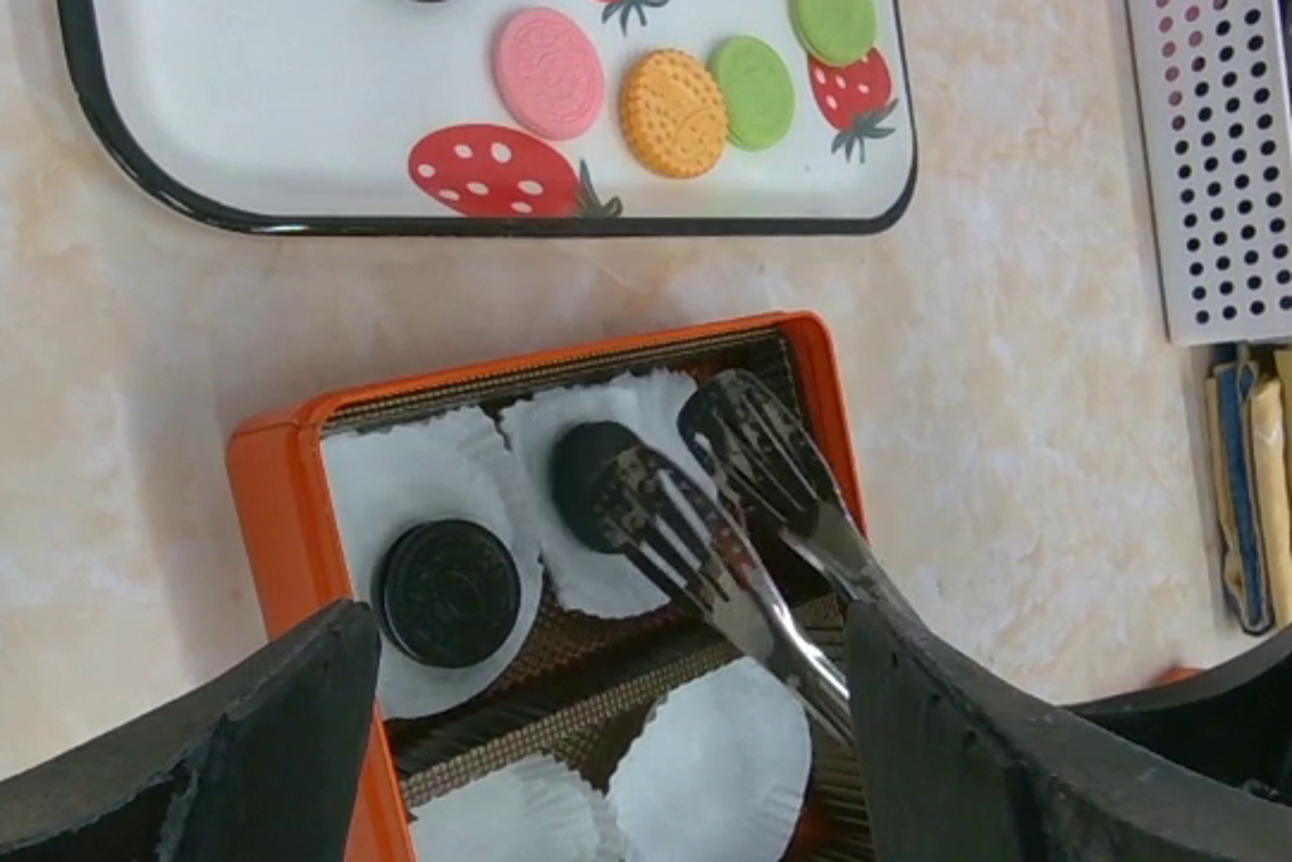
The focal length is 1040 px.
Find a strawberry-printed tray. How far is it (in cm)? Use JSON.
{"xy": [282, 84], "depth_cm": 30.8}
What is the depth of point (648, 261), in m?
0.395
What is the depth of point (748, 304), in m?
0.427
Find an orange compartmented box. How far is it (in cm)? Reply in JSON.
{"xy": [564, 705], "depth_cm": 31.8}
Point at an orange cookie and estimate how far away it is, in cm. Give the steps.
Pixel: (669, 101)
Edges: (673, 51), (673, 177)
Size in pixels = 177 - 51 = 126 px
Actual size ~ 4.9 cm
Depth = focal length * actual size / size in pixels = 1040 * 4.9 / 126 = 40.4 cm
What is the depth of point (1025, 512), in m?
0.545
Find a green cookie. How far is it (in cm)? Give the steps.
Pixel: (748, 70)
Edges: (737, 35), (773, 144)
Size in pixels = sqrt((773 - 737)**2 + (144 - 35)**2) = 115 px
Actual size ~ 4.6 cm
Depth = focal length * actual size / size in pixels = 1040 * 4.6 / 115 = 41.6 cm
